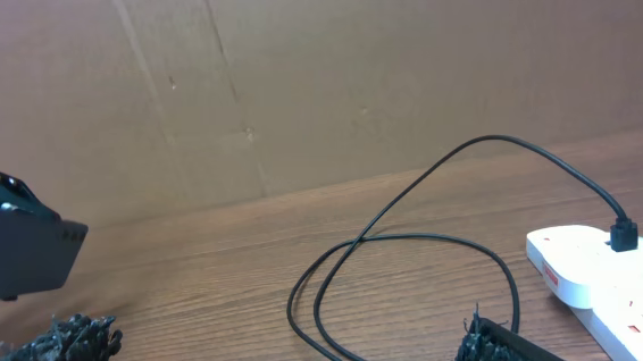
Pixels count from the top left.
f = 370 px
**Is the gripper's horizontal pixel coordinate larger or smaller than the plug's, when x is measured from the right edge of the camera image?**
Larger

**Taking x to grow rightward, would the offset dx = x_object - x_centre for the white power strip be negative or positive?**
Positive

